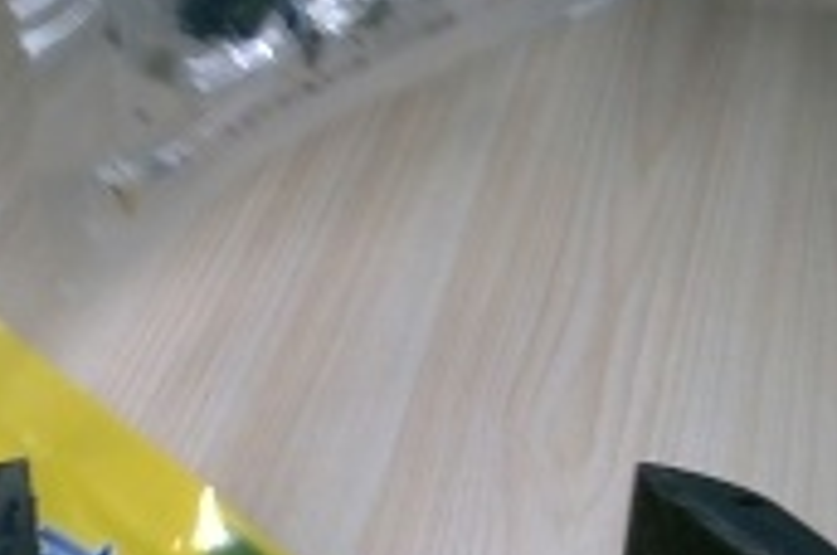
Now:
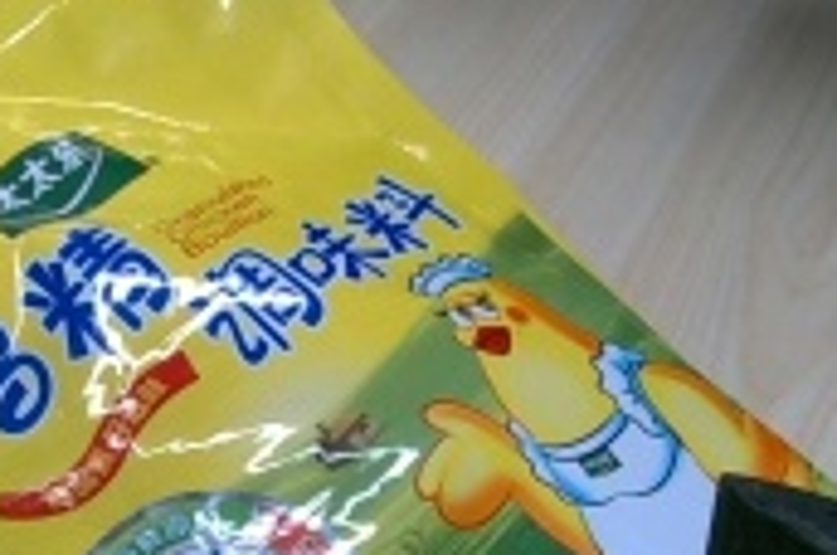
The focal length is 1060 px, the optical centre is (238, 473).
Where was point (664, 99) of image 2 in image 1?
[400, 280]
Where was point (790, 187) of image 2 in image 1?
[546, 374]
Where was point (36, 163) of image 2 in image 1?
out of view
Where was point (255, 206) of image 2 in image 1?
out of view
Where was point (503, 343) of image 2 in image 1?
out of view
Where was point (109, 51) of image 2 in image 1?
out of view
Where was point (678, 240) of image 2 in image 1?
[426, 481]
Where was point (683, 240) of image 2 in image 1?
[431, 480]
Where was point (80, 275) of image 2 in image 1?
out of view
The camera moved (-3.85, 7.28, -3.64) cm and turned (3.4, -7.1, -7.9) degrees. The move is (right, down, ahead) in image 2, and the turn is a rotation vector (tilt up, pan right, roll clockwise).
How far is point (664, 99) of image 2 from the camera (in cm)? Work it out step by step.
Same point in image 1: (400, 280)
Lens distortion: small
With the camera's turn undone = (400, 280) rotated by (-3.4, 7.1, 7.9) degrees = (557, 373)
Disparity in y = 373 − 99 = 274 px
Pixels from centre = 373 − 473 = -100 px
Depth = (focal length × move down − pixels from centre × move ahead) ÷ disparity = (1060 × 7.28 − (-100) × (-3.64)) ÷ 274 = (7716.8 − 364) ÷ 274 = 7352.8 ÷ 274 = 26.8 cm
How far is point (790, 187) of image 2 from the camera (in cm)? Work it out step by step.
Same point in image 1: (546, 374)
Lens distortion: small
With the camera's turn undone = (546, 374) rotated by (-3.4, 7.1, 7.9) degrees = (700, 488)
Disparity in y = 488 − 187 = 301 px
Pixels from centre = 488 − 473 = 15 px
Depth = (focal length × move down − pixels from centre × move ahead) ÷ disparity = (1060 × 7.28 − 15 × (-3.64)) ÷ 301 = (7716.8 − (-54.6)) ÷ 301 = 7771.4 ÷ 301 = 25.8 cm
